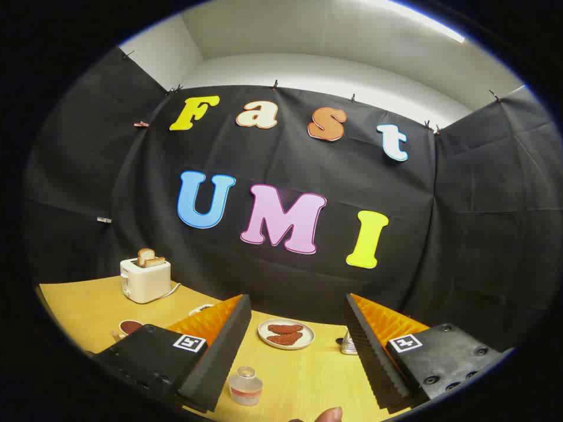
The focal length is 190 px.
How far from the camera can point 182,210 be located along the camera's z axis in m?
0.915

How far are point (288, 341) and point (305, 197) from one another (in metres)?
0.663

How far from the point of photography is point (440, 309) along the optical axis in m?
0.507

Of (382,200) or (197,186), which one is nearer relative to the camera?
(382,200)

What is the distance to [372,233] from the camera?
78.6cm

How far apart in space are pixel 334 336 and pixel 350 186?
739 mm

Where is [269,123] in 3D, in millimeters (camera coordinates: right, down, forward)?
(-75, -533, 923)

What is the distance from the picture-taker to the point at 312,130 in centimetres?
89.9

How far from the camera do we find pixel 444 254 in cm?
62.5

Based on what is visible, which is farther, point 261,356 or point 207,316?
point 261,356

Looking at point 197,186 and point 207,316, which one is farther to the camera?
point 197,186

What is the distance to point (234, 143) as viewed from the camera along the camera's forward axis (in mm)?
925

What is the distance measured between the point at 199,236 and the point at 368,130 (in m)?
1.070

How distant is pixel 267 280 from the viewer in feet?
2.673

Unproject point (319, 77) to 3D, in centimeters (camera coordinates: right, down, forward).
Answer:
(22.3, -106.6, 99.8)

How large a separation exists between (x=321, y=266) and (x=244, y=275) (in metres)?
0.351

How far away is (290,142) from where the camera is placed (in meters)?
0.893
